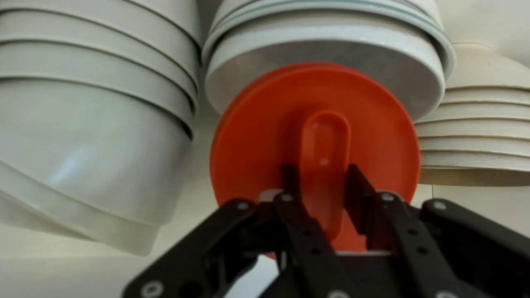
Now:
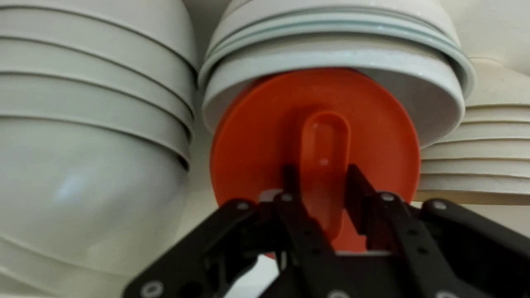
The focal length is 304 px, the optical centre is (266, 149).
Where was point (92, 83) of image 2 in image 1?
[106, 52]
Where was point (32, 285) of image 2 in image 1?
[57, 224]
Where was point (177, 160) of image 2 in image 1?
[181, 127]
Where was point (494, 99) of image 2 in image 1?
[479, 81]
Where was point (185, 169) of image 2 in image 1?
[189, 138]
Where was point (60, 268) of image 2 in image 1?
[80, 212]
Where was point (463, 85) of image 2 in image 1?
[444, 63]
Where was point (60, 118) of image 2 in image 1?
[78, 82]
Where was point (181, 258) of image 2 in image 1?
on the gripper
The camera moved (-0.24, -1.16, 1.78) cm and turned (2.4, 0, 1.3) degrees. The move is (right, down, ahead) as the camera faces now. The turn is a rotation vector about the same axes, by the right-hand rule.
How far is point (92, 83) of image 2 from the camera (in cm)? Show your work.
In image 1: (106, 52)
Lens distortion: small
Without the rotation = (106, 52) rotated by (-2.4, 0, -1.3) degrees = (106, 69)
Parallax in x = 106 − 92 = 14 px
Pixels from centre = 106 − 266 = -160 px
Depth = (focal length × move right − pixels from centre × move ahead) ÷ parallax = (304 × (-0.24) − (-160) × 1.78) ÷ 14 = (-72.96 − (-284.8)) ÷ 14 = 211.84 ÷ 14 = 15.1 cm
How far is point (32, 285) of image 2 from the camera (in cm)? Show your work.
In image 1: (57, 224)
Lens distortion: small
Without the rotation = (57, 224) rotated by (-2.4, 0, -1.3) degrees = (56, 242)
Parallax in y = 242 − 285 = -43 px
Pixels from centre = 242 − 149 = 93 px
Depth = (focal length × move down − pixels from centre × move ahead) ÷ parallax = (304 × (-1.16) − 93 × 1.78) ÷ (-43) = (-352.64 − 165.54) ÷ (-43) = -518.18 ÷ (-43) = 12.1 cm
